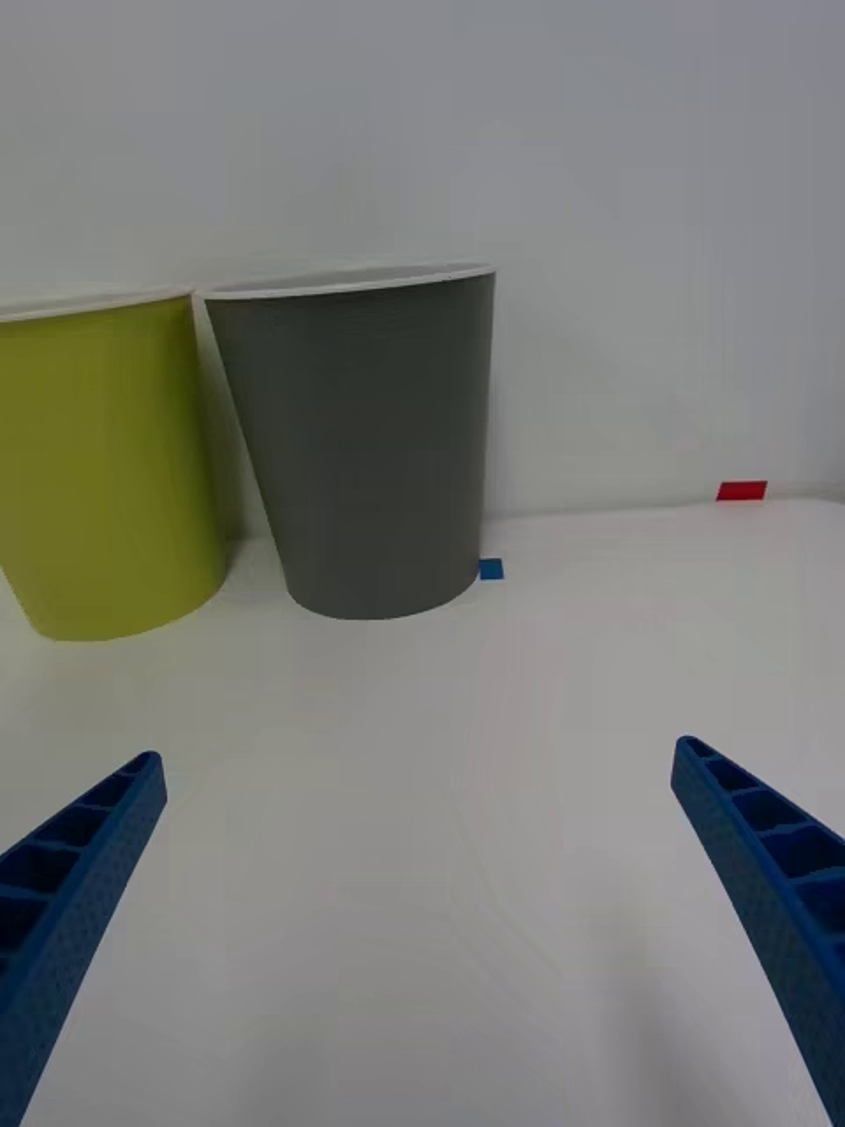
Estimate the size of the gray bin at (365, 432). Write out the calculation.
Physical size ≈ 28.7 cm
Opposite edges: (347, 271), (381, 616)
Size in the image = √((381 − 347)² + (616 − 271)²) = 347 px
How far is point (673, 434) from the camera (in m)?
0.613
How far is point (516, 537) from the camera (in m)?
0.625
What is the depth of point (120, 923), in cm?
31.9
